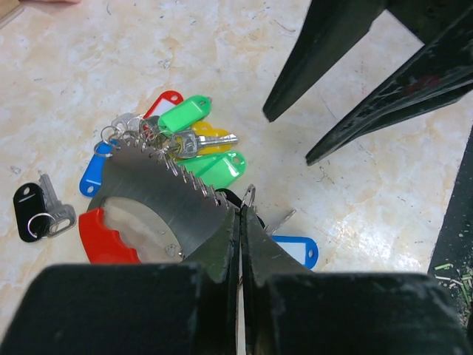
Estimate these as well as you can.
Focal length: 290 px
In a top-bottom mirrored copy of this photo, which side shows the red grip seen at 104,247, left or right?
left

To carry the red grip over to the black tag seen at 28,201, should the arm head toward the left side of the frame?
yes

